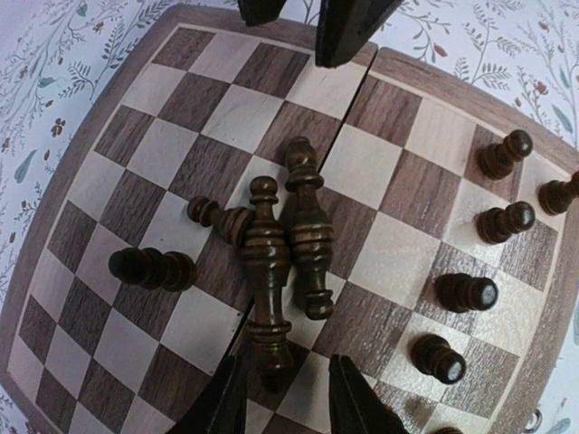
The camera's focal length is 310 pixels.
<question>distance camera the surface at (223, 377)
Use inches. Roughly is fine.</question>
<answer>3</answer>
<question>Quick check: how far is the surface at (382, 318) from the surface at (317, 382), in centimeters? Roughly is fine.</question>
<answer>4</answer>
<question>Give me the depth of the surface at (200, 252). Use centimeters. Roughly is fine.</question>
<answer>12</answer>
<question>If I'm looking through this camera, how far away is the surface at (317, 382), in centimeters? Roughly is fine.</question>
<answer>11</answer>
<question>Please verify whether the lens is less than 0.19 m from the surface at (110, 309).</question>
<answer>Yes.</answer>
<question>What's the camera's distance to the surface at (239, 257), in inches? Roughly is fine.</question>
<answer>5</answer>
